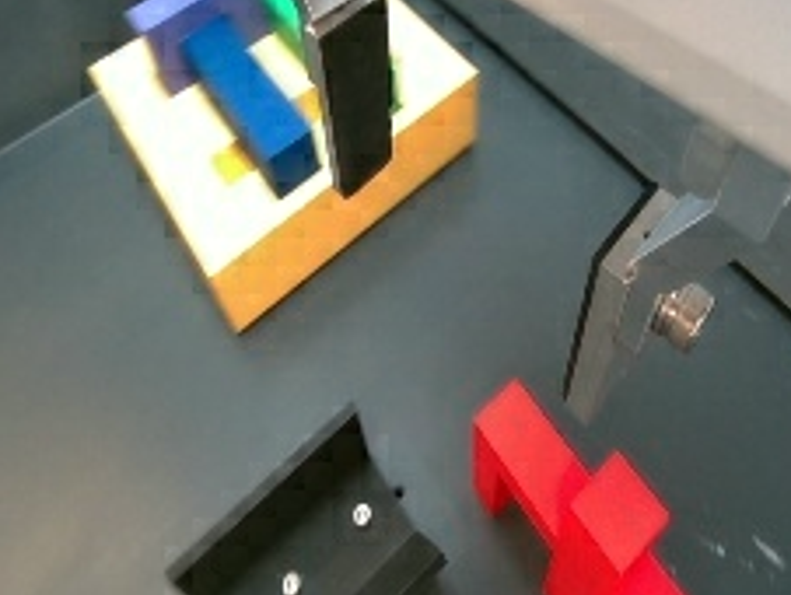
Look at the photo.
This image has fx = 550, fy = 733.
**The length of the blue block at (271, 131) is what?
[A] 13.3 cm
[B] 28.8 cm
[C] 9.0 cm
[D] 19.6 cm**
A

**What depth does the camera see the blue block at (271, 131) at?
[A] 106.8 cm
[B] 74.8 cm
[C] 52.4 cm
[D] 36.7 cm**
D

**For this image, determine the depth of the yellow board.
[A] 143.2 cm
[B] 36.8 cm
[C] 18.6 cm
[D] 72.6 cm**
B

